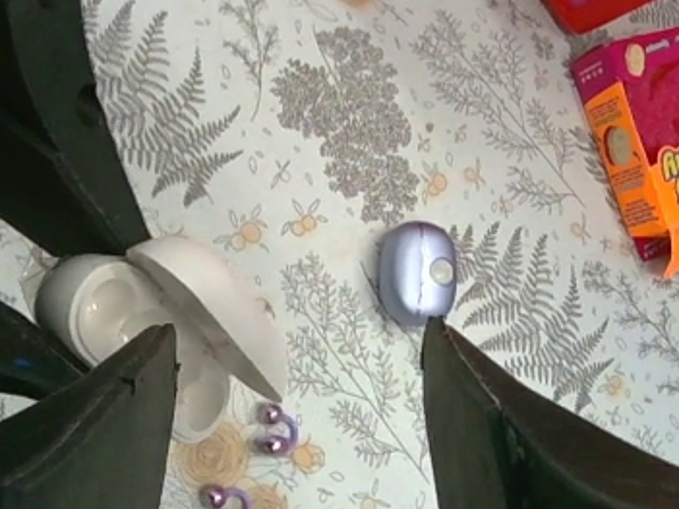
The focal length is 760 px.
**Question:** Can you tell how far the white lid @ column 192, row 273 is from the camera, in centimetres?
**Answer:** Its depth is about 17.7 centimetres.

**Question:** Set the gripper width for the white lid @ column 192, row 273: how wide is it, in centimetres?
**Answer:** Probably around 1.5 centimetres.

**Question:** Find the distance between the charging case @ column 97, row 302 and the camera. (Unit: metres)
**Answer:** Estimated at 0.175 metres.

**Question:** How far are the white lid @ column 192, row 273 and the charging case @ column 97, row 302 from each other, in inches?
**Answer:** Around 0.9 inches.

